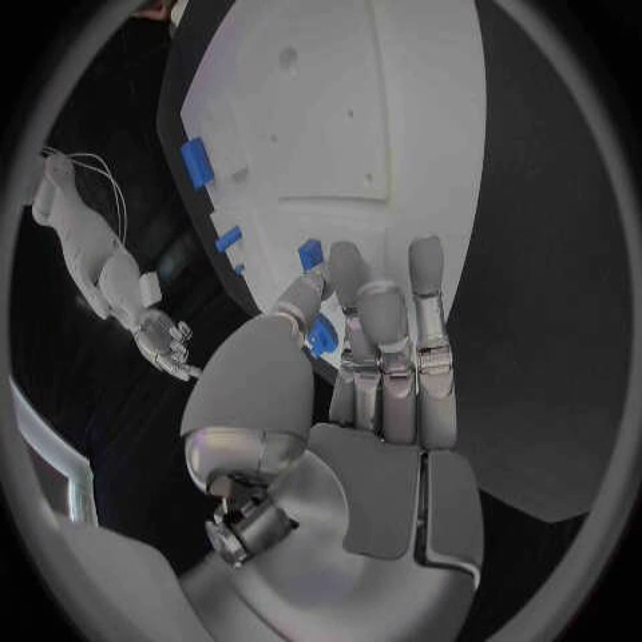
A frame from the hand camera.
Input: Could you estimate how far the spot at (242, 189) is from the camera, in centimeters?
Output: about 17.6 cm
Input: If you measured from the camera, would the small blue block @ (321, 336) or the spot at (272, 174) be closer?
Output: the spot at (272, 174)
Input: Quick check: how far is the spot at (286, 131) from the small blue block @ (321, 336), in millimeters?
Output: about 172 mm
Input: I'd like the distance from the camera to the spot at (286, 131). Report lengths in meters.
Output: about 0.101 m
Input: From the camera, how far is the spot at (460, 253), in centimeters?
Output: about 8.5 cm
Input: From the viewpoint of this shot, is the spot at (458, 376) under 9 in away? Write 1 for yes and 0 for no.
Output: 1
